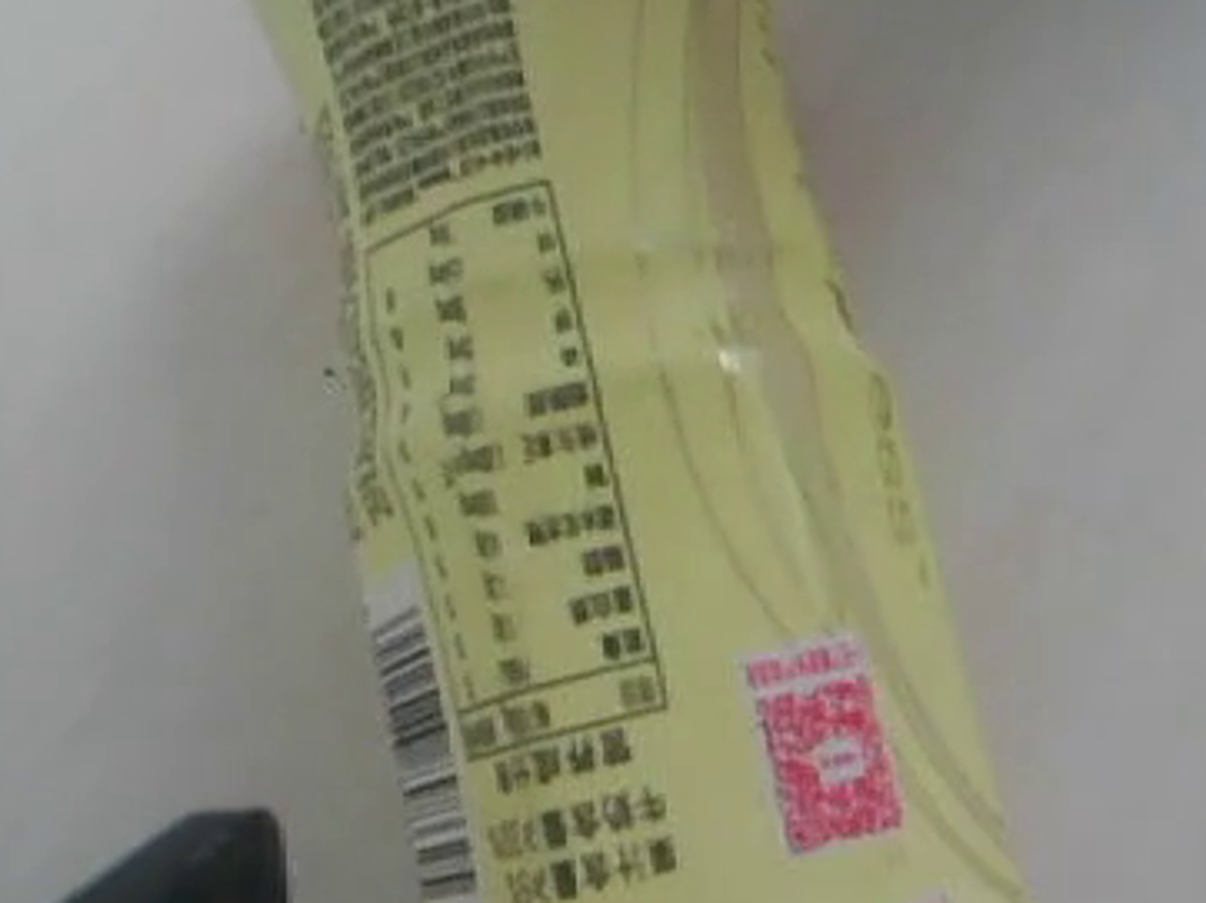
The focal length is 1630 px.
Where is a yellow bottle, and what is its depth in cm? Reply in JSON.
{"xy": [641, 618], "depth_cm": 14.9}
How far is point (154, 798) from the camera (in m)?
0.21
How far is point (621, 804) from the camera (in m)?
0.15
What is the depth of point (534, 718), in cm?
14.9
